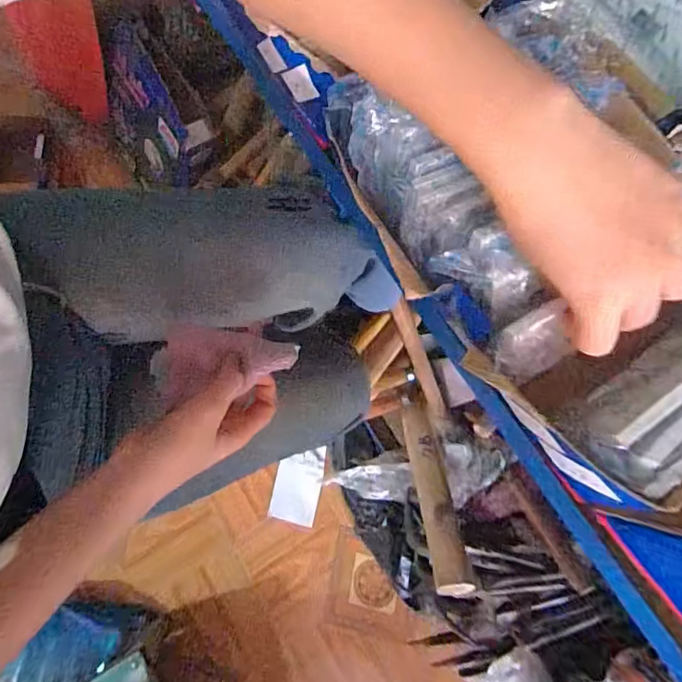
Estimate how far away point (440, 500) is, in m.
0.695
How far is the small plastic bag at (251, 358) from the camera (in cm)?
40.4
